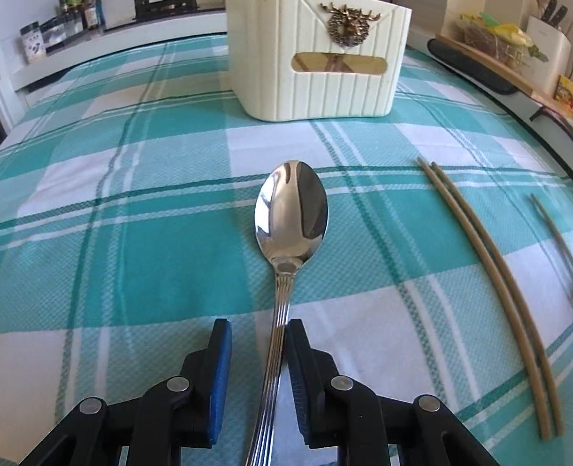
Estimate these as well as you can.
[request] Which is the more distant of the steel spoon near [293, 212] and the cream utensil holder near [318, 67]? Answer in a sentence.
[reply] I'd go with the cream utensil holder.
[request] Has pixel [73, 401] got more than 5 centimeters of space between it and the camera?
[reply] Yes
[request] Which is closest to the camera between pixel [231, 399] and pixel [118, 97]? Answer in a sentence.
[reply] The closer one is pixel [231, 399].
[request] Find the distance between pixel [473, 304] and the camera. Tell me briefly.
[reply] Close to 14.1 centimeters.
